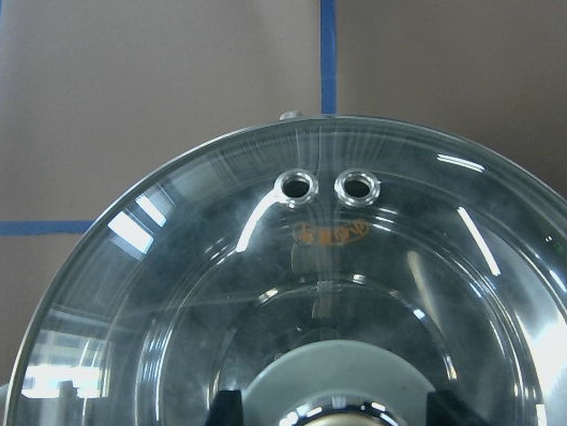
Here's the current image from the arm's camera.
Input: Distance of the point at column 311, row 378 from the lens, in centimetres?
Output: 15.7 centimetres
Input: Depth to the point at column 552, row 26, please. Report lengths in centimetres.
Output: 33.4 centimetres
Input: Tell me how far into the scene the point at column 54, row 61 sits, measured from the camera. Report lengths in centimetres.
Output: 35.9 centimetres
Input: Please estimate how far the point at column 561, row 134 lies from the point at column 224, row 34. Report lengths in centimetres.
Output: 23.7 centimetres
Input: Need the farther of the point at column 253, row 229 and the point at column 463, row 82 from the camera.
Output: The point at column 463, row 82
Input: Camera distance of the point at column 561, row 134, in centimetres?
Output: 32.0 centimetres
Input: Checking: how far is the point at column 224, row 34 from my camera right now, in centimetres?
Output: 35.2 centimetres
